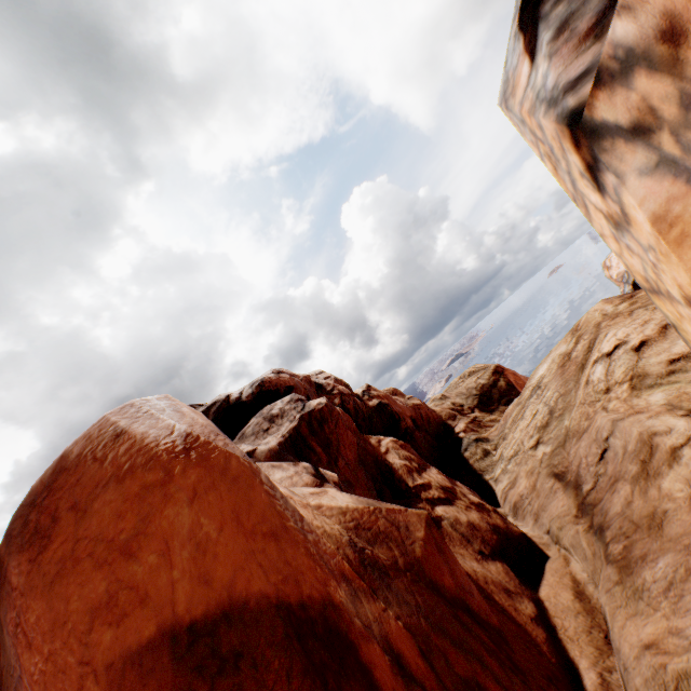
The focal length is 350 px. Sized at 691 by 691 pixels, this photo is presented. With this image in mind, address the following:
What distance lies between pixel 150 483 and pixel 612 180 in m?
6.32

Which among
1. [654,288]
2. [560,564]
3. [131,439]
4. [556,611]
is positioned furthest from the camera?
[560,564]

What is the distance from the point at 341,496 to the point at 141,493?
210cm

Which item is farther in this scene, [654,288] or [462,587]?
[654,288]

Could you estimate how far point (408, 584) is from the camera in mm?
2217

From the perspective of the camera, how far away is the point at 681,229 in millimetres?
3850

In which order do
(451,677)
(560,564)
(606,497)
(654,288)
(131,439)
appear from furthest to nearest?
(560,564) > (606,497) > (654,288) > (131,439) > (451,677)

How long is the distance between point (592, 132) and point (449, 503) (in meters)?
10.0

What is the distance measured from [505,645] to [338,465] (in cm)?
788

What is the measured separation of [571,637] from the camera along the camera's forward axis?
22.3 ft

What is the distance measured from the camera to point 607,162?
451 centimetres

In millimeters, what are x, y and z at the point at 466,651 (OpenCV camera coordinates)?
(691, 1742, 1967)

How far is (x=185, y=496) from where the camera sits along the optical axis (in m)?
1.79

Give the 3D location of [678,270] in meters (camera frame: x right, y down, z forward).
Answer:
(4.35, -0.98, 4.51)

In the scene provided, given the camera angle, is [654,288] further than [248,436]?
No

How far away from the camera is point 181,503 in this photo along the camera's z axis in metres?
1.76

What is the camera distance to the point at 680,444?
259 inches

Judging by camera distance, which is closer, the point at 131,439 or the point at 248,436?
the point at 131,439

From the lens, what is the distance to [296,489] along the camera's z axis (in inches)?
149

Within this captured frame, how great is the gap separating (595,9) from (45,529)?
9.00 metres

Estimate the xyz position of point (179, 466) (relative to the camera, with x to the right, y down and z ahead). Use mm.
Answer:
(-933, 684, 1944)

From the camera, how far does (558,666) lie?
19.9ft

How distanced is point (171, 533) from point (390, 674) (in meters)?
1.16
